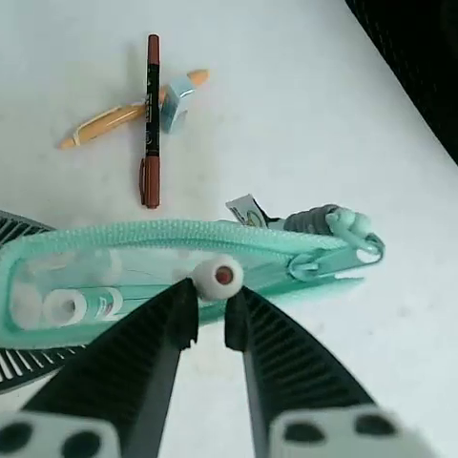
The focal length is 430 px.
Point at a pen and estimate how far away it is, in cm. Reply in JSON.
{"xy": [151, 164], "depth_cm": 31.3}
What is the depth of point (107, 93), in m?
0.32
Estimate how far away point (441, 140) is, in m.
0.41
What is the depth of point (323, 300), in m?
0.35
